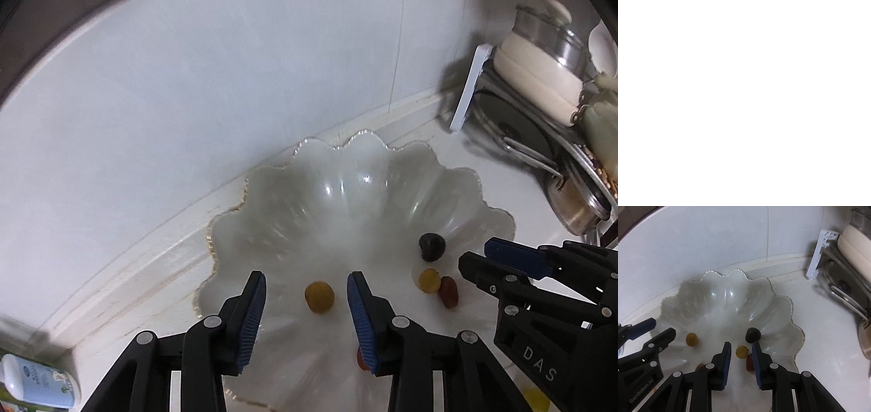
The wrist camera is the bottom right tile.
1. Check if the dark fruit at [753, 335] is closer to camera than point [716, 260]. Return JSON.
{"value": true}
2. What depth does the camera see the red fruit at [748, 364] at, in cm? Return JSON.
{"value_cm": 17.0}
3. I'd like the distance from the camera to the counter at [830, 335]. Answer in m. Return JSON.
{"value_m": 0.200}
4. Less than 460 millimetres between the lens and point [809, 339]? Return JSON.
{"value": true}
